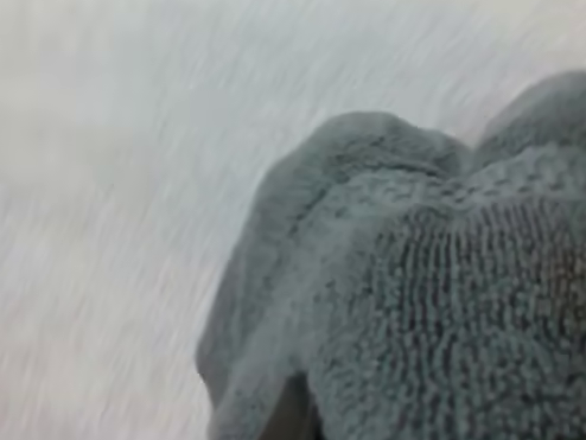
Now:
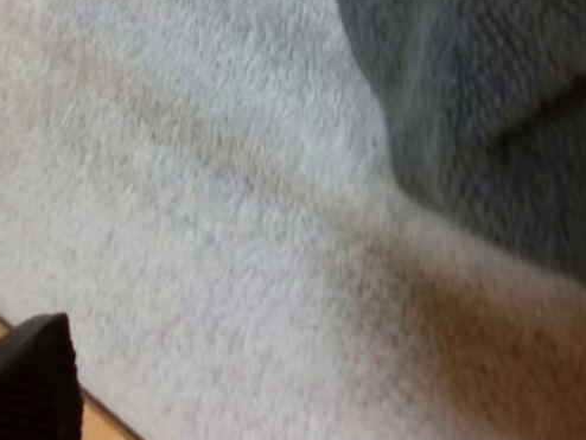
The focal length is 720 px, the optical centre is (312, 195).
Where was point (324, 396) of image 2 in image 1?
out of view
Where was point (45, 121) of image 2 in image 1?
out of view
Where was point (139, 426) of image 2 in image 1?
out of view
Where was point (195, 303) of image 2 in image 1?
out of view
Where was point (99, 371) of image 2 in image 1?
out of view
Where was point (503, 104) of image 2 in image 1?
out of view
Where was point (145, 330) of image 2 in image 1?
out of view
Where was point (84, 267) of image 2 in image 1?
out of view
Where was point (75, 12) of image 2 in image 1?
out of view
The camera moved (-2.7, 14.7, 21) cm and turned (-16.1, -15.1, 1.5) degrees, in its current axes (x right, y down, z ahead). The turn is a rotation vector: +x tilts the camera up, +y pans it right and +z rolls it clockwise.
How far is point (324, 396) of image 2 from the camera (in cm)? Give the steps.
Match in image 1: out of view, so can't triangulate
Depth ≈ 20.9 cm
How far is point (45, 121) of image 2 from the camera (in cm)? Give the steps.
Match in image 1: out of view, so can't triangulate
Depth ≈ 26.8 cm
